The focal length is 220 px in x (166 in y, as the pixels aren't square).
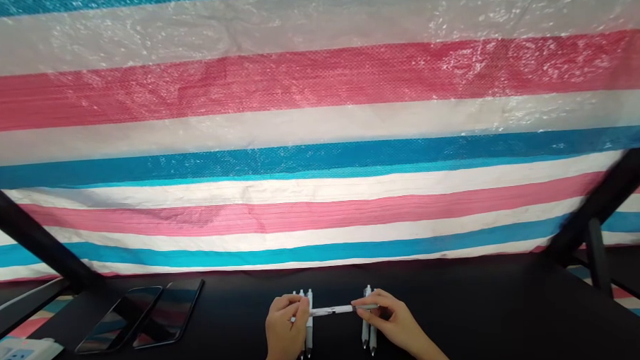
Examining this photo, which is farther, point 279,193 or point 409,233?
point 409,233

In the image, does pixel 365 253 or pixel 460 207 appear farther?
pixel 365 253

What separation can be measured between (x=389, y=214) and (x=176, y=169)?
351 millimetres

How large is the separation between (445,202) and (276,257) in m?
0.355

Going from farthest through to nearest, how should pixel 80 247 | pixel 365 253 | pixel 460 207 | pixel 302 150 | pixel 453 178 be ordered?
pixel 80 247 → pixel 365 253 → pixel 460 207 → pixel 453 178 → pixel 302 150

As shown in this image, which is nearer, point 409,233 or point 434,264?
point 409,233

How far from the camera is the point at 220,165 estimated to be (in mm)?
327

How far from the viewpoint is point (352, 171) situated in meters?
0.334

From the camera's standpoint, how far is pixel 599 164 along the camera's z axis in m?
0.403

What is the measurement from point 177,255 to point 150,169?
10.34 inches

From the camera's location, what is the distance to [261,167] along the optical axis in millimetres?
324

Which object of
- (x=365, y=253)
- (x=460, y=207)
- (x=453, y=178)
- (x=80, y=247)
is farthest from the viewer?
(x=80, y=247)

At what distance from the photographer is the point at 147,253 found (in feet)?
1.520

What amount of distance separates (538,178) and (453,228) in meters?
0.178

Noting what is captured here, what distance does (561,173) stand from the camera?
0.390 metres

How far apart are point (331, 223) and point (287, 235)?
0.088m

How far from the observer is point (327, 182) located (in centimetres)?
34.9

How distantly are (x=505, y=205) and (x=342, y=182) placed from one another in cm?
33.1

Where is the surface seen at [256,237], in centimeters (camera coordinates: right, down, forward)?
(-11.7, 13.8, 39.8)

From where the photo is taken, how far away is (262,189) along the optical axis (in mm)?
367

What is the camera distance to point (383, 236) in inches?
16.20

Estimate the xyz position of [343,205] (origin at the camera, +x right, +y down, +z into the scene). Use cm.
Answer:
(4.0, 5.7, 37.6)

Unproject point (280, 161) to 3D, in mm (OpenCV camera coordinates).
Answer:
(-55, -33, 322)
